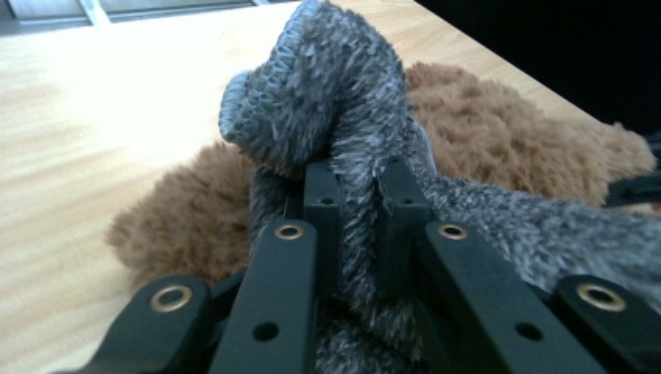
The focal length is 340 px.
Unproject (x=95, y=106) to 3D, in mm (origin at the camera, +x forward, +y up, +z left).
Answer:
(265, 64, 186)

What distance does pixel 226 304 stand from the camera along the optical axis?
0.070 metres

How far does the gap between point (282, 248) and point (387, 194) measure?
33 millimetres

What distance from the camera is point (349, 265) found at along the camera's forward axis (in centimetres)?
9.3

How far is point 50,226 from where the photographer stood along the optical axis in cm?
19.9

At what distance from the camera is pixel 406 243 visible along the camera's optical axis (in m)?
0.085

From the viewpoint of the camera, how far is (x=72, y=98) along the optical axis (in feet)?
0.871

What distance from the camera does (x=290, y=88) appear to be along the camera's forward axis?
0.325 ft

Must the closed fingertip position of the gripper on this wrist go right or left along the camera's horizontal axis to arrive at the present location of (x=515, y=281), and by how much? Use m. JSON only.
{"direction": "right", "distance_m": 0.028}

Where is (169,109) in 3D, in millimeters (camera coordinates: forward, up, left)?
(280, 65, 134)

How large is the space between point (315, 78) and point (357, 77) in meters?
0.015

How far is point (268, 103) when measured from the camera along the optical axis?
0.098 m

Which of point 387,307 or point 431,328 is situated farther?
point 387,307

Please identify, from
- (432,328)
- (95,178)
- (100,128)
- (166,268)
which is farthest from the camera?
(100,128)

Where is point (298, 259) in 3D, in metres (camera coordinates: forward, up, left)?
(0.067, -0.014, 0.006)

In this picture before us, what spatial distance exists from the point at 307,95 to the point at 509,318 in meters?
0.077

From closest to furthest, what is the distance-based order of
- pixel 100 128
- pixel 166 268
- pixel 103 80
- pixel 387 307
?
pixel 387 307, pixel 166 268, pixel 100 128, pixel 103 80

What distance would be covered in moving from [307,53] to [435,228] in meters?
0.062

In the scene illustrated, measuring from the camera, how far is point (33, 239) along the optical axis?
193mm

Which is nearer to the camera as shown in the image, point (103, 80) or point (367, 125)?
point (367, 125)

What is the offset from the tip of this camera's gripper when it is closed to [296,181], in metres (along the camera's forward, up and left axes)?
(0.009, -0.003, 0.016)

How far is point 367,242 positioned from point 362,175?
0.019m

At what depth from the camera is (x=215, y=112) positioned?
0.290 metres

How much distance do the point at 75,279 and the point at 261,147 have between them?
0.158m

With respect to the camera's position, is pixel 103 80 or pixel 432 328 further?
pixel 103 80

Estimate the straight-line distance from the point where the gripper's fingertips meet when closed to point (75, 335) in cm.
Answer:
16.6

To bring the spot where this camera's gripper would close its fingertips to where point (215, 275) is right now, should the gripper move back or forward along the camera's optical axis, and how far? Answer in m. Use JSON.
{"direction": "forward", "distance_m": 0.065}
